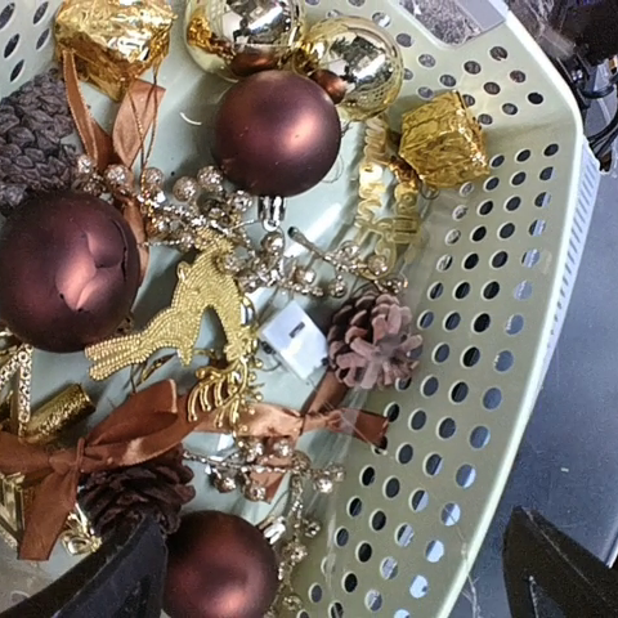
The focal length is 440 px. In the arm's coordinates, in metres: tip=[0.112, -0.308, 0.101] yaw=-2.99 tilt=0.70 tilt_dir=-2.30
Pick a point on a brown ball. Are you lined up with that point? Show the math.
Brown ball: at (222, 569)
Going straight down, the gripper lands at: (219, 455)
Error right in the picture ≈ -0.014 m
Error up in the picture ≈ -0.028 m
Picture right, in the arm's axes = (cos(yaw), sin(yaw)) = (cos(-2.99), sin(-2.99)) = (-0.989, -0.151)
Picture up, in the arm's axes = (-sin(yaw), cos(yaw)) = (0.151, -0.989)
Move = error right × picture right + error up × picture up = -0.014 × (-0.989, -0.151) + (-0.028) × (0.151, -0.989) = (0.010, 0.030) m
New position = tip + move = (0.112, -0.308) + (0.010, 0.030) = (0.122, -0.278) m
Length of the move = √(0.010² + 0.030²) = 0.032 m
Lined up (within 0.02 m)? 0.032 ≥ 0.02, so no
